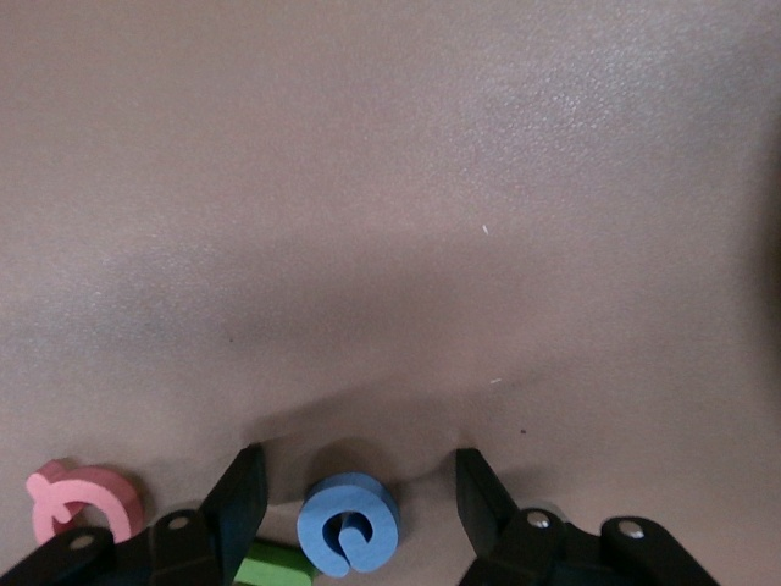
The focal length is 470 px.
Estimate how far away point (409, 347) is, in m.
0.142
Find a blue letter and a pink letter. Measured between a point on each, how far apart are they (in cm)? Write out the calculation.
Blue letter: pixel (348, 525), depth ~ 14.6 cm
Pink letter: pixel (84, 498), depth ~ 14.8 cm
Gap across the image ~ 8.4 cm
Depth gap = 14.8 - 14.6 = 0.2 cm
Total distance = sqrt(gap across the image**2 + depth gap**2) = sqrt(8.4**2 + 0.2**2) = 8.4 cm
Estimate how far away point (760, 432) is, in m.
0.141
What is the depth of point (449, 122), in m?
0.131
